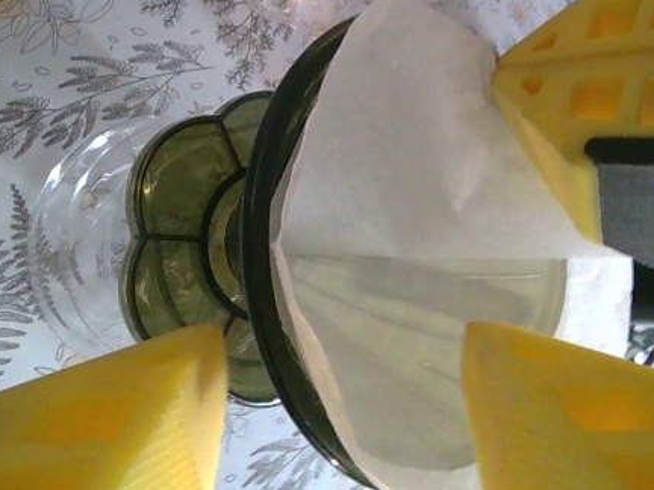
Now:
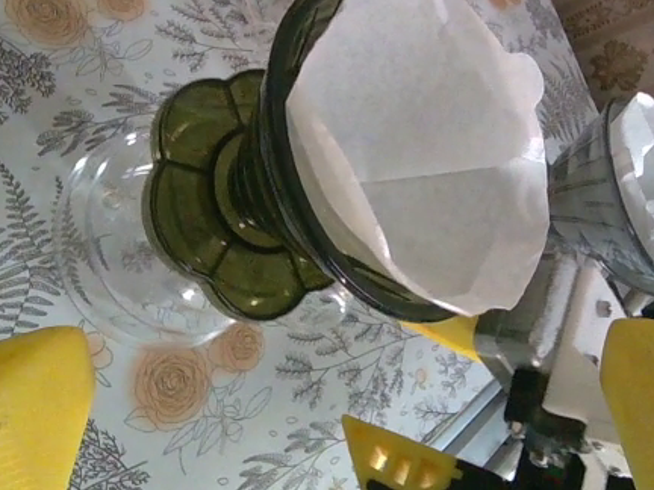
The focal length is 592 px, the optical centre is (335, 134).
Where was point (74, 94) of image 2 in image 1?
[22, 77]
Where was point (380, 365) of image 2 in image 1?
hidden
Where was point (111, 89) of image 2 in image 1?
[67, 64]
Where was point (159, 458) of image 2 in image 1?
hidden
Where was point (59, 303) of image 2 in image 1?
[33, 330]
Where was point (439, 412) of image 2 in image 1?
hidden
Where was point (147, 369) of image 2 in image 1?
hidden
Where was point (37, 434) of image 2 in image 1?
on the gripper
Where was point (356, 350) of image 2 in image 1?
hidden
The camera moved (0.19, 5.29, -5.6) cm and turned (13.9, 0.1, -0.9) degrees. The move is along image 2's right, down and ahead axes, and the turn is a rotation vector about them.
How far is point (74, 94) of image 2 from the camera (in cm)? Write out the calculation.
In image 1: (22, 77)
Lens distortion: small
With the camera's turn undone = (22, 77) rotated by (-13.9, -0.1, 0.9) degrees = (19, 216)
Parallax in y = 216 - 94 = 122 px
Pixels from centre = 216 - 134 = 82 px
Depth = (focal length * move down - pixels from centre * move ahead) / parallax = (592 * 5.29 - 82 * (-5.6)) / 122 = (3131.68 - (-459.2)) / 122 = 3590.88 / 122 = 29.4 cm
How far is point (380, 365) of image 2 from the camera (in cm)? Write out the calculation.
In image 1: hidden, so can't triangulate
Depth by eye ≈ 36.8 cm
